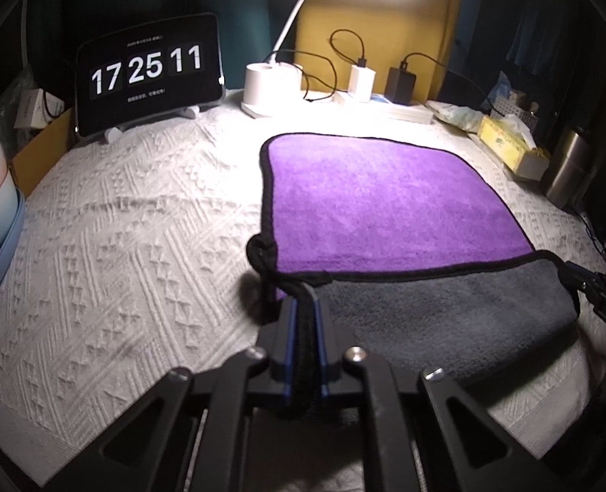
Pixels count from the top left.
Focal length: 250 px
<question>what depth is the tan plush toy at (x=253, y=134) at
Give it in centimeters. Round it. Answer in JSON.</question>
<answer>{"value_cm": null}</answer>
